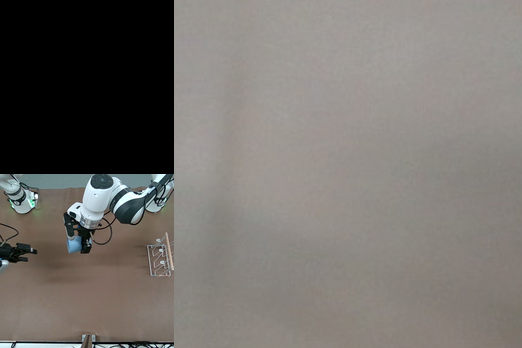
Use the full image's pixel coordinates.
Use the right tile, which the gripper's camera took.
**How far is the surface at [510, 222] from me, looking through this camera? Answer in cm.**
49.4 cm

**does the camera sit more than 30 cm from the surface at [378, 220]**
yep

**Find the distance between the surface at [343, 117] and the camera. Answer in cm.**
60.7 cm

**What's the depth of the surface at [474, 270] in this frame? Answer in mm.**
514 mm

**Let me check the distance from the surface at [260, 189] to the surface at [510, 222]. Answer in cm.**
28.0 cm

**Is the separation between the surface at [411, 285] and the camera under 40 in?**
yep

